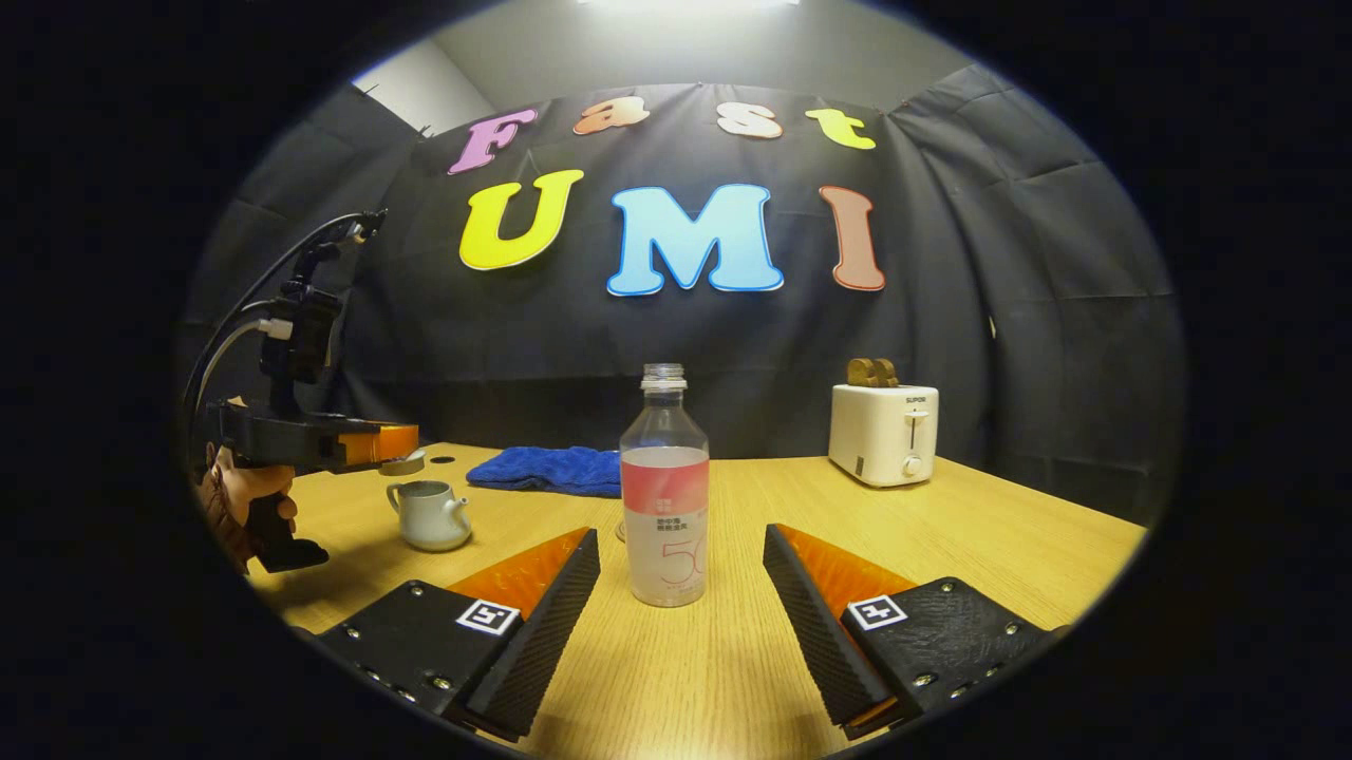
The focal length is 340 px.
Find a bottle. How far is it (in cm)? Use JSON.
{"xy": [663, 441], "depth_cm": 19.0}
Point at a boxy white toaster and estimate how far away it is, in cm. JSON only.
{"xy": [884, 418], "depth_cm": 40.1}
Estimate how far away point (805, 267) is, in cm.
63.1
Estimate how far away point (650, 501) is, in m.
0.187
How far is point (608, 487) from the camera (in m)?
0.443
